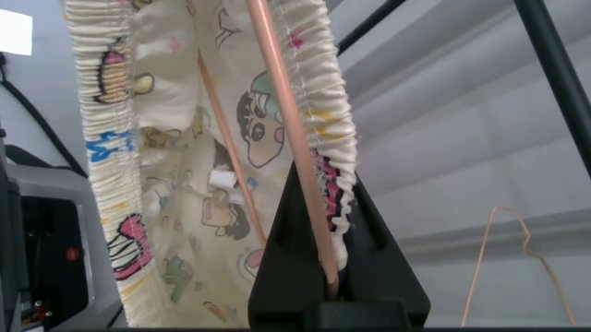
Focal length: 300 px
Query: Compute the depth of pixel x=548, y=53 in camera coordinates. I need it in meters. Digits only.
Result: 0.360
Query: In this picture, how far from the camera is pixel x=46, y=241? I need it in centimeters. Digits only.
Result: 67.7
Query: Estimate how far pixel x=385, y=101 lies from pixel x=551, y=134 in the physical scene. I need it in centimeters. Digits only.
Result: 46.1
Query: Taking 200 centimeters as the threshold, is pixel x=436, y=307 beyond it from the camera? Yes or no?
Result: no
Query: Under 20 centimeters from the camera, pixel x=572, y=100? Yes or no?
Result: no
